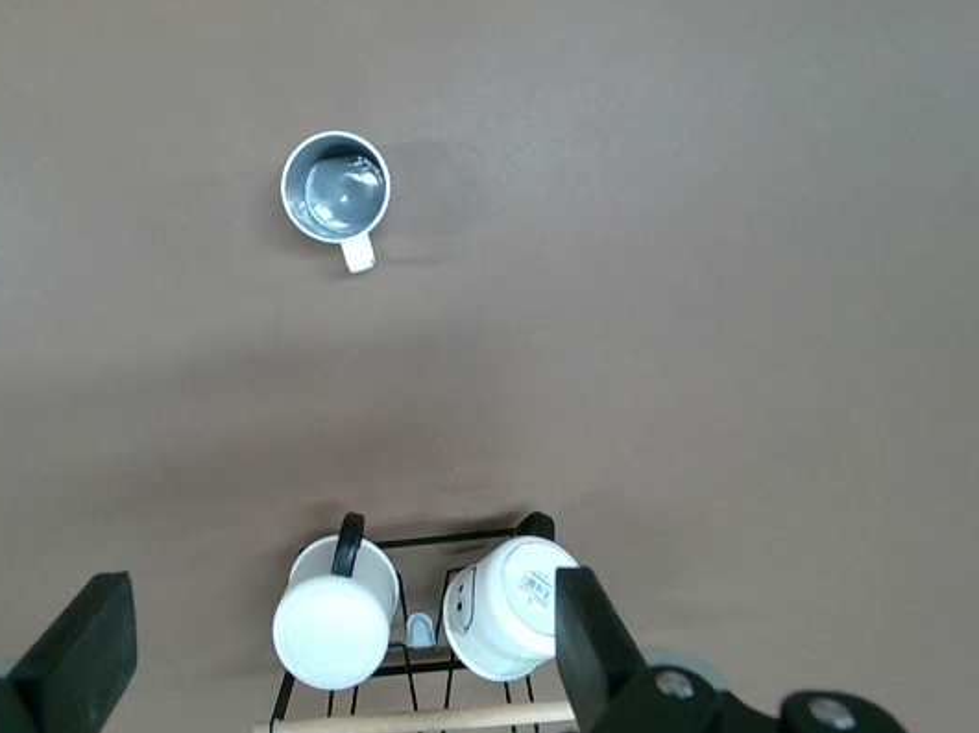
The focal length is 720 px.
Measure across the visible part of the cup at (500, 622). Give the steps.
Physical size ≈ 11.8 cm
Opposite edges: (486, 679), (522, 535)
Size in pixels = sqrt((522 - 486)^2 + (679 - 535)^2) = 148 px
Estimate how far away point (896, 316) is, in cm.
62.5
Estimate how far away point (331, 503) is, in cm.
66.8
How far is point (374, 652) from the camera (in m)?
0.52
